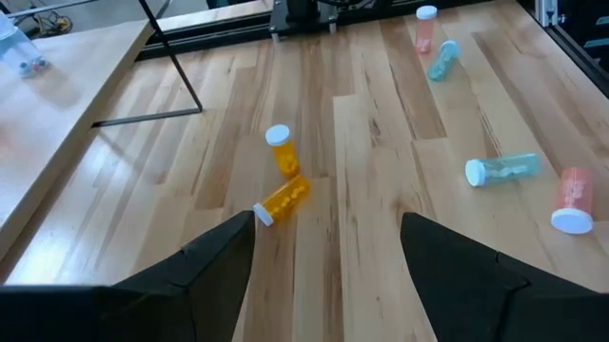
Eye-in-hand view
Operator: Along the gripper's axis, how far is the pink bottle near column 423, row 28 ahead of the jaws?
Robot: Approx. 0.402 metres.
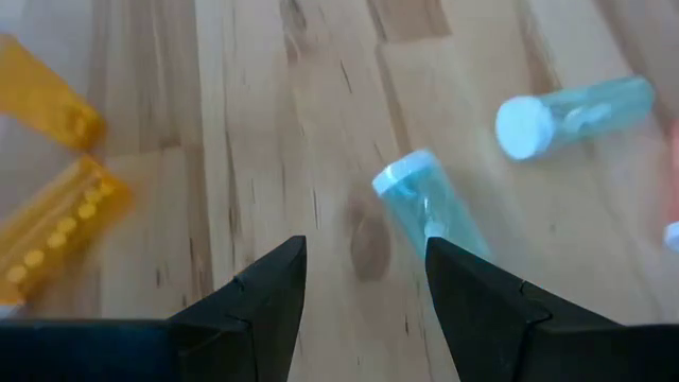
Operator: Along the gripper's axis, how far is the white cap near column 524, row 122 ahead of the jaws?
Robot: Approx. 0.052 metres.
